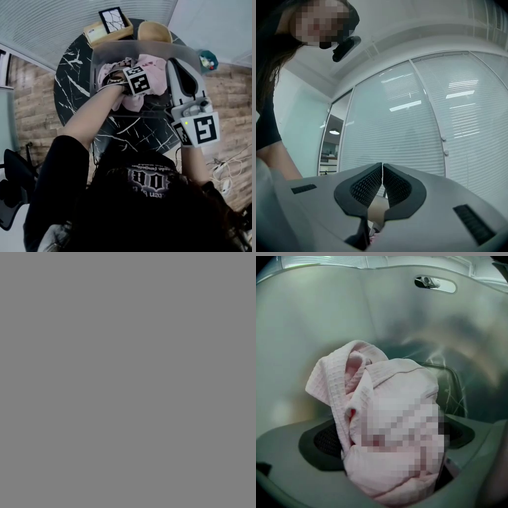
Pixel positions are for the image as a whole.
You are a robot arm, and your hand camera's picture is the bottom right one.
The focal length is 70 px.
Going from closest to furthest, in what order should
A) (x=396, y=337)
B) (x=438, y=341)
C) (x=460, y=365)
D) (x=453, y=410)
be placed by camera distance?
(x=453, y=410)
(x=460, y=365)
(x=438, y=341)
(x=396, y=337)

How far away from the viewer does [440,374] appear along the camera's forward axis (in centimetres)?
16.5

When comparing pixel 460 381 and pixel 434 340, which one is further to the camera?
pixel 434 340

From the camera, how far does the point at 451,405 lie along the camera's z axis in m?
0.125

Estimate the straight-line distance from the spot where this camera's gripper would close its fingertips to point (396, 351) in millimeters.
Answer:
225

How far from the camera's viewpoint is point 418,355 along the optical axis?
221mm

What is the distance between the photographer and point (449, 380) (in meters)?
0.148

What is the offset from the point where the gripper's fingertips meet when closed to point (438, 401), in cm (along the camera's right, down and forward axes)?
(10.3, -0.3, 3.0)

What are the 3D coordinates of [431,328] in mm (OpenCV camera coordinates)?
(173, -195, 193)

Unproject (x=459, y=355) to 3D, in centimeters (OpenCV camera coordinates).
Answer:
(24.6, -8.6, 15.3)

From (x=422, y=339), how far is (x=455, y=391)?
0.199 m

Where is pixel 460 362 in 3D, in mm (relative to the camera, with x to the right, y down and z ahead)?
(243, -62, 149)

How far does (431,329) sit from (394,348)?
0.157 m

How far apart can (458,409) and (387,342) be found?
0.315m

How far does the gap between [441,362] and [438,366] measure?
2.2 centimetres

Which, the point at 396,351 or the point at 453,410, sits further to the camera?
the point at 396,351

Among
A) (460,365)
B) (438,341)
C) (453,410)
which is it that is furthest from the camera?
(438,341)

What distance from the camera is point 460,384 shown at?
13.5 cm

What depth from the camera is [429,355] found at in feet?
0.663

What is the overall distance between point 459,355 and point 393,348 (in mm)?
236

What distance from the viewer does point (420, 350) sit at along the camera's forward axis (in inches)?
8.60

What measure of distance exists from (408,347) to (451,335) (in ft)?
0.548

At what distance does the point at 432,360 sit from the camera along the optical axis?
0.194 meters

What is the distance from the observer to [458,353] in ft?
0.510

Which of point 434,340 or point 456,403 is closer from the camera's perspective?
point 456,403
